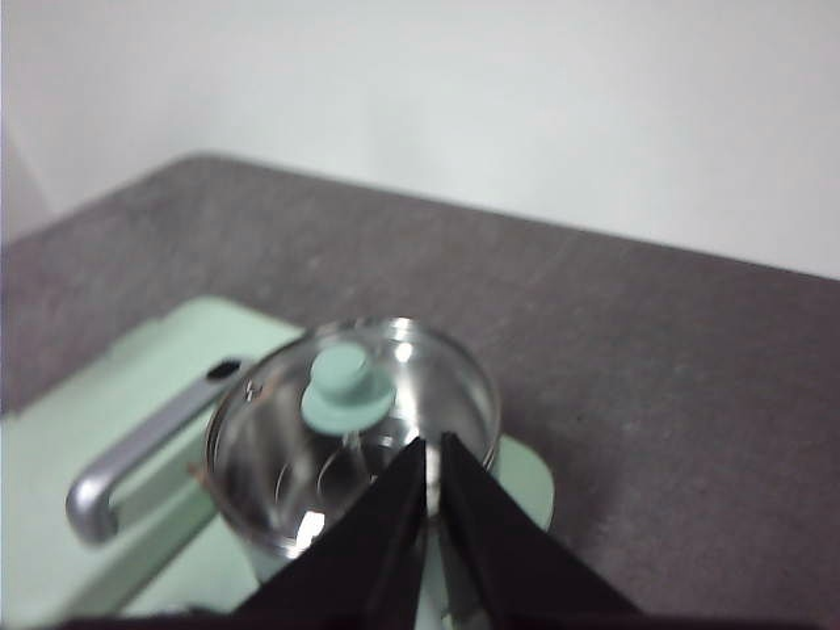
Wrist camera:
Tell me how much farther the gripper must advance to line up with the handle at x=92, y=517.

157 mm.

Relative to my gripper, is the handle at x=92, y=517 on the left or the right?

Left.

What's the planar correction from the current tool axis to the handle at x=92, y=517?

Left by 184 mm / down by 149 mm.

